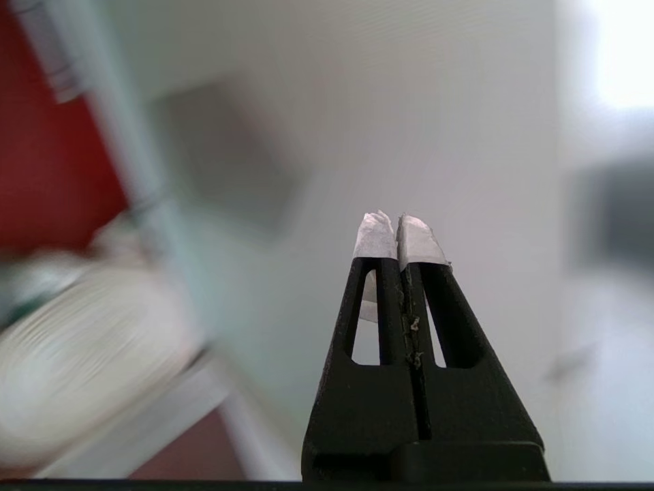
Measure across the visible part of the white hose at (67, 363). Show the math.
Actual size: about 17.4 cm
Edge pixels: (33, 313), (106, 420)
Apparent size = sqrt((106 - 33)^2 + (420 - 313)^2) = 130 px
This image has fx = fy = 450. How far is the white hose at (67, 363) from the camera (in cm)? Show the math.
Distance = focal length * actual size / apparent size = 450 * 17.4 / 130 = 60.2 cm
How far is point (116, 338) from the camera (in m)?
0.611
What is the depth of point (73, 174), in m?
0.647
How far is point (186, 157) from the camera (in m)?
0.521
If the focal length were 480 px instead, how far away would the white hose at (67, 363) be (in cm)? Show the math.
Distance = focal length * actual size / apparent size = 480 * 17.4 / 130 = 64.2 cm
